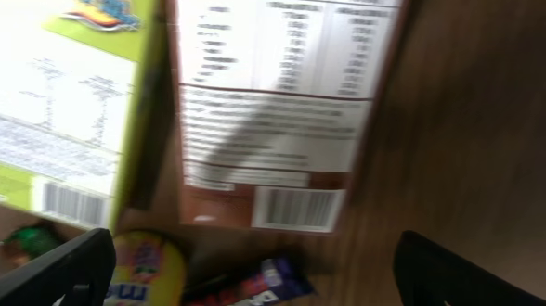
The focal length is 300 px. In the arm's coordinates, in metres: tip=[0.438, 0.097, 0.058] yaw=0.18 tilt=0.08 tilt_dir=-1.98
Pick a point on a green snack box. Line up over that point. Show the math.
Green snack box: at (59, 45)
Going straight down, the gripper lands at: (253, 174)
Error right in the image ≈ -0.071 m
Error up in the image ≈ 0.052 m
Image right, in the arm's axes = (cos(yaw), sin(yaw)) = (cos(0.18), sin(0.18)) = (0.984, 0.179)
Image up, in the arm's axes = (-sin(yaw), cos(yaw)) = (-0.179, 0.984)
Move = error right * image right + error up * image up = -0.071 * (0.984, 0.179) + 0.052 * (-0.179, 0.984) = (-0.079, 0.038) m
New position = tip + move = (0.438, 0.097) + (-0.079, 0.038) = (0.359, 0.135) m
Length of the move = sqrt((-0.079)^2 + 0.038^2) = 0.088 m
Lined up before the move (within 0.02 m)? 0.088 >= 0.02, so no
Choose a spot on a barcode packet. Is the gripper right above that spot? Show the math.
Barcode packet: at (280, 35)
Going straight down, the gripper lands at: (253, 174)
Error right in the image ≈ 0.008 m
Error up in the image ≈ 0.057 m
Image right, in the arm's axes = (cos(yaw), sin(yaw)) = (cos(0.18), sin(0.18)) = (0.984, 0.179)
Image up, in the arm's axes = (-sin(yaw), cos(yaw)) = (-0.179, 0.984)
Move = error right * image right + error up * image up = 0.008 * (0.984, 0.179) + 0.057 * (-0.179, 0.984) = (-0.002, 0.058) m
New position = tip + move = (0.438, 0.097) + (-0.002, 0.058) = (0.436, 0.155) m
Length of the move = sqrt((-0.002)^2 + 0.058^2) = 0.058 m
Lined up (within 0.02 m)? 0.058 >= 0.02, so no
